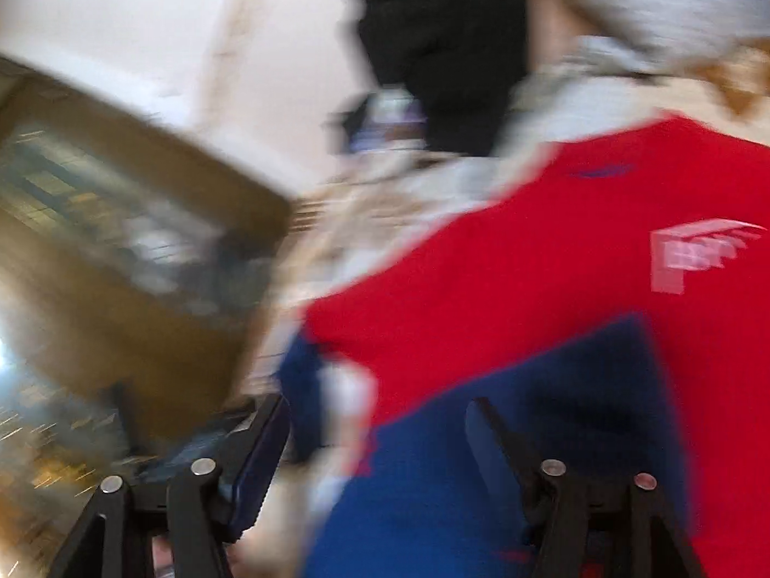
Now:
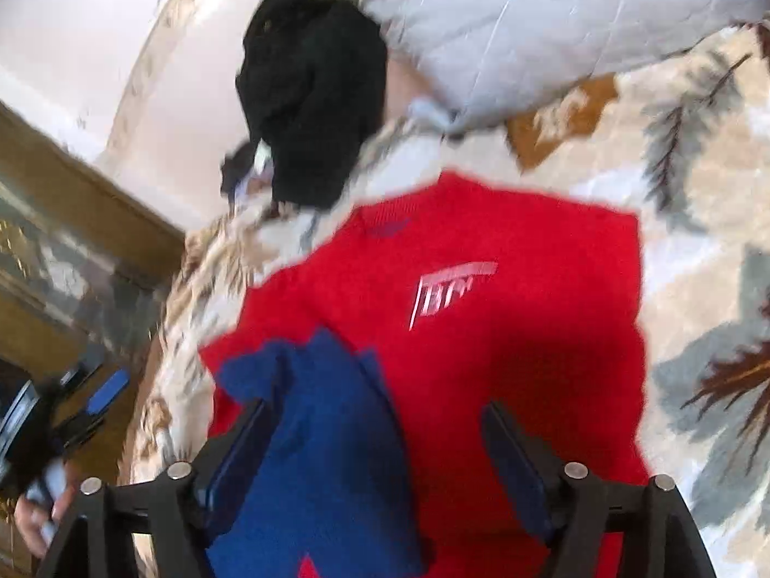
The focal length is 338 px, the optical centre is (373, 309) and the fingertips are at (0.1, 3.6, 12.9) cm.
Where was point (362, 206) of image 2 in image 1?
[561, 144]
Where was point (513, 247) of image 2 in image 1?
[768, 204]
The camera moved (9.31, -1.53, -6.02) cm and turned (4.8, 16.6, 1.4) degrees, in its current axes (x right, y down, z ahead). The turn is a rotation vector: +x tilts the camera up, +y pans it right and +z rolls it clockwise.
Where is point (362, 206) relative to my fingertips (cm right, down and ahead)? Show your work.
In image 1: (561, 144)
Lens distortion: too large to triangulate
Estimated depth ≈ 34.1 cm
Right of the camera ≈ -1.2 cm
Down from the camera ≈ -10.7 cm
From the fingertips = (right, down, depth) − fingertips = (-1.2, -10.7, 34.1) − (0.1, 3.6, 12.9) = (-1.3, -14.3, 21.2) cm
Between the fingers? no
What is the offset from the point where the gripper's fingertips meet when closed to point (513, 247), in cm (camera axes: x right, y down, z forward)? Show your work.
In image 1: (768, 204)
Lens distortion: too large to triangulate
Estimated depth ≈ 19.8 cm
Right of the camera ≈ 8.8 cm
Down from the camera ≈ -3.9 cm
From the fingertips = (right, down, depth) − fingertips = (8.8, -3.9, 19.8) − (0.1, 3.6, 12.9) = (8.7, -7.5, 6.9) cm
Between the fingers? no
